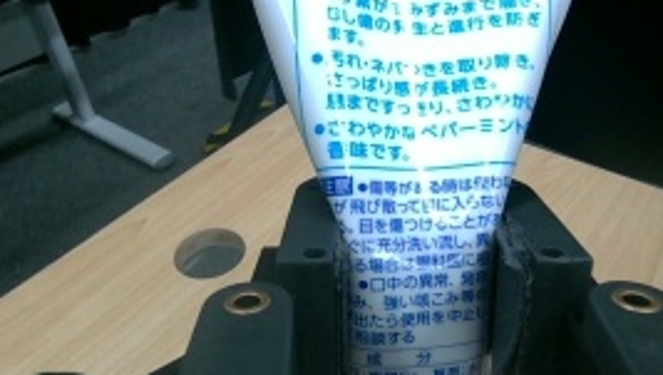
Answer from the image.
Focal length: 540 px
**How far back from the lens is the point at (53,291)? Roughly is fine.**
0.36 m

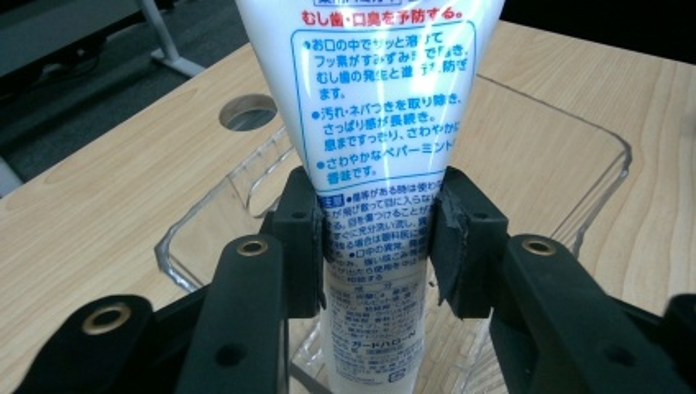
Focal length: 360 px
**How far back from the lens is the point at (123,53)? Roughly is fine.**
1.68 m

